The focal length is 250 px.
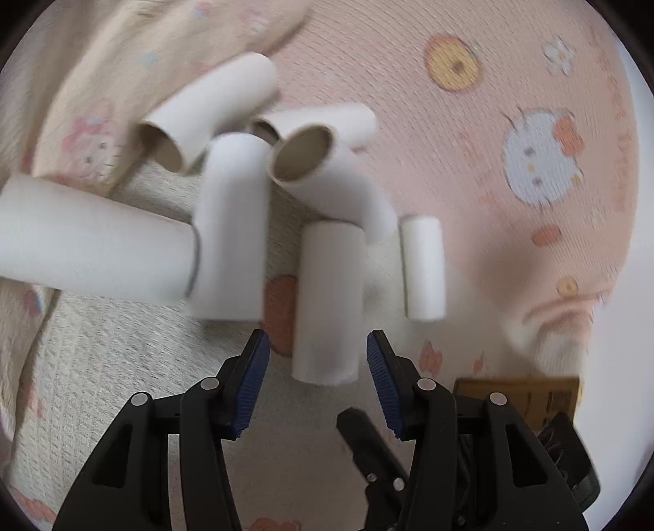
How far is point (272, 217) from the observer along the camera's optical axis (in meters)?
0.161

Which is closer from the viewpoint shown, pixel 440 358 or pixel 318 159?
pixel 318 159

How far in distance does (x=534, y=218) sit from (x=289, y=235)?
38.8 centimetres

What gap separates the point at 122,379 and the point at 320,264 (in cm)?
13.2

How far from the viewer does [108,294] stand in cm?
7.5

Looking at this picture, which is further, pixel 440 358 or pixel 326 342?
pixel 440 358

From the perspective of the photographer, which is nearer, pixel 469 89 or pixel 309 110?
pixel 309 110

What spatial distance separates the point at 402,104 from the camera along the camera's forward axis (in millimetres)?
199

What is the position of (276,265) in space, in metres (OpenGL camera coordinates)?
(-0.029, 0.005, -0.160)

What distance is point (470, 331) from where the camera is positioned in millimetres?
333

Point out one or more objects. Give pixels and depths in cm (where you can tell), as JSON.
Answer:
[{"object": "shorter-looking tube", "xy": [423, 268], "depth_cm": 21.6}, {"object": "long tube", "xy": [94, 249]}, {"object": "cream patterned pillow", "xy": [82, 82]}, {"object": "pink cartoon-print blanket", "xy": [470, 135], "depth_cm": 21.6}, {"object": "brown cardboard box", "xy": [519, 394], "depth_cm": 21.1}]

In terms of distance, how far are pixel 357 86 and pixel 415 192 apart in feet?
0.438

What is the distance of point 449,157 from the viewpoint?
242 millimetres

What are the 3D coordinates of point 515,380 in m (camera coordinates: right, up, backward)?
(0.250, -0.140, -0.230)

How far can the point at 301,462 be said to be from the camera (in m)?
0.148

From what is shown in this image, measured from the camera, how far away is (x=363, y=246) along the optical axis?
15.9cm

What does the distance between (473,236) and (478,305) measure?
0.116 metres

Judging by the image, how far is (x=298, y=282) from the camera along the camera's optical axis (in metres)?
0.168
